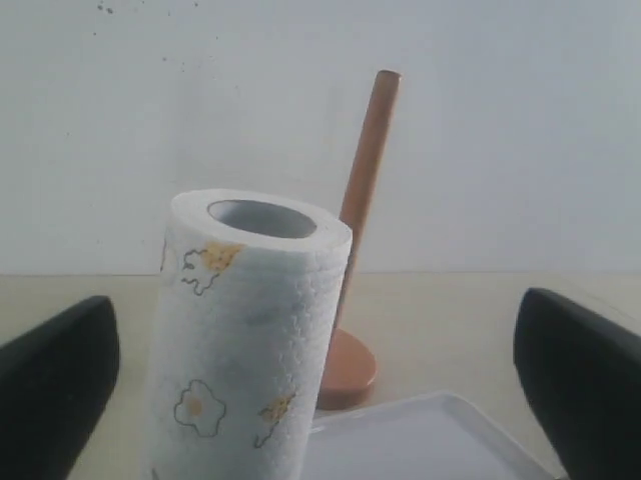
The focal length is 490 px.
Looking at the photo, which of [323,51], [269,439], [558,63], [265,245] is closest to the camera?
[265,245]

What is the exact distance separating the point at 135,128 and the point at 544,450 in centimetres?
55.5

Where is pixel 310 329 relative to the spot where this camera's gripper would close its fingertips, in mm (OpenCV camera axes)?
(-5, 14, 83)

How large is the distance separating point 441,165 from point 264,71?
1.066ft

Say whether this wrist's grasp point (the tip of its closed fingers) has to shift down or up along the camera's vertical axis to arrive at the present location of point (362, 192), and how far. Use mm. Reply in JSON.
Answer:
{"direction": "up", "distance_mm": 54}

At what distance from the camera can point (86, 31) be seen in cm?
52.7

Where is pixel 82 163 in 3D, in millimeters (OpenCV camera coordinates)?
(-274, -63, 576)

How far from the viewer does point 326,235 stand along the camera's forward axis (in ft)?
0.701

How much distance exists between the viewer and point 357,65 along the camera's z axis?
2.180 feet

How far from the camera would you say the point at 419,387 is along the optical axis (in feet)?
1.770

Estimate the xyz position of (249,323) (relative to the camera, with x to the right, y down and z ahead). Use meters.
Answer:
(-0.026, 0.041, 0.189)

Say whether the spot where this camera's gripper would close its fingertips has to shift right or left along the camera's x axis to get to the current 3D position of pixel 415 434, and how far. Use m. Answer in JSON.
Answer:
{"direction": "right", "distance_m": 0.089}

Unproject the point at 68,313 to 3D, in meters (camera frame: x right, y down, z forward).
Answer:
(-0.050, 0.019, 0.100)

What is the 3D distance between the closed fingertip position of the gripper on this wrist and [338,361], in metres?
0.418

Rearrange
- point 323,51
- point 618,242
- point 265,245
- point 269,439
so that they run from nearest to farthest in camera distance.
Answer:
point 265,245 < point 269,439 < point 323,51 < point 618,242

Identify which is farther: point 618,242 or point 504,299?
point 618,242

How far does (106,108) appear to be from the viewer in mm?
564

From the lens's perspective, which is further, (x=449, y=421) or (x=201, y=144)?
(x=201, y=144)

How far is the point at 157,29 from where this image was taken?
553 mm

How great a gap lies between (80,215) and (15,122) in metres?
0.125

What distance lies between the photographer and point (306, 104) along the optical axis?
657mm

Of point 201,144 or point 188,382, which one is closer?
point 188,382

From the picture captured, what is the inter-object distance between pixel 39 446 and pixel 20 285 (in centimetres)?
57.0

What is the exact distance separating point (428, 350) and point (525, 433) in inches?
5.83

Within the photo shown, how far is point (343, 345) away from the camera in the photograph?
552 mm

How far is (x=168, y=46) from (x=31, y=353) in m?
0.540

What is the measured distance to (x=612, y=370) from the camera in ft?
0.289
